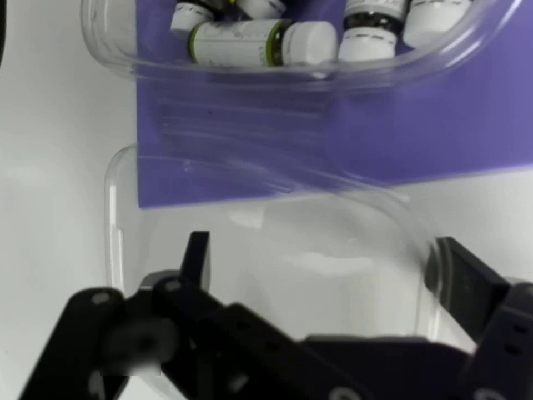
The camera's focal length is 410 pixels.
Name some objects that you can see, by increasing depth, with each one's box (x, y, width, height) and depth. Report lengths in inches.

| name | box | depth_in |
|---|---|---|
| small medicine bottle | [339, 0, 69, 62] | 6.2 |
| small medicine bottle | [188, 19, 150, 48] | 6.7 |
| clear plastic container | [105, 146, 345, 193] | 7.6 |
| clear plastic container | [81, 0, 440, 91] | 10.6 |

